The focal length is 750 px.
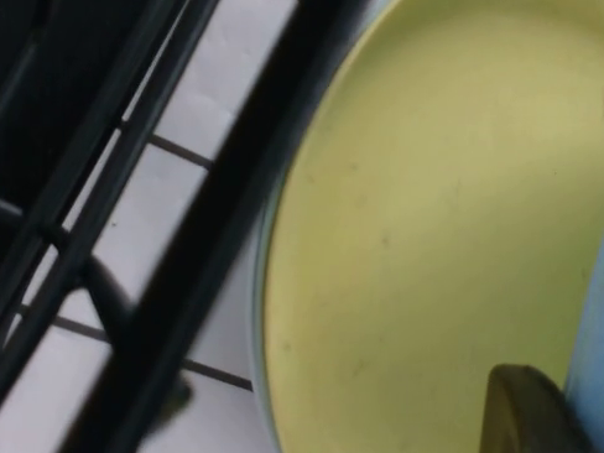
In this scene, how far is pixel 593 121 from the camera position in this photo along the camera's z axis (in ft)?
0.717

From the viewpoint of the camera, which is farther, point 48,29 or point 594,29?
point 594,29

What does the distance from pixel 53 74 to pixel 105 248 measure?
44 mm

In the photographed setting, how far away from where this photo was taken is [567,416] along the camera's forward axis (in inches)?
3.82

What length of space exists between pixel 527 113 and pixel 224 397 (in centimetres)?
11.4

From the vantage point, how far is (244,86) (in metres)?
0.201

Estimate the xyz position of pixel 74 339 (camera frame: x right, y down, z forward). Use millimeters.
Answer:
(-57, 29, 189)

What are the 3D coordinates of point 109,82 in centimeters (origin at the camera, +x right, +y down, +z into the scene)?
(-4.7, -3.5, 18.4)

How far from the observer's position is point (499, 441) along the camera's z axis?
0.106 metres

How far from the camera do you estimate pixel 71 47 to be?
0.595ft

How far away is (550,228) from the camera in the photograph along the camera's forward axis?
215 mm

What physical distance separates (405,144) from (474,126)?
22 mm

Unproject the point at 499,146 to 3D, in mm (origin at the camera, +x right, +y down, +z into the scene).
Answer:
(54, -22, 208)

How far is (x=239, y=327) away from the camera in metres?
0.204

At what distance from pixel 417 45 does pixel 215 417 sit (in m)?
0.111

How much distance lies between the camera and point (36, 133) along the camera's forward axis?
17.9cm

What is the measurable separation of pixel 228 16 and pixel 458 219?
82mm

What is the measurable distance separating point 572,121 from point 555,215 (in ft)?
0.089

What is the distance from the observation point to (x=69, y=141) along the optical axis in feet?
0.594
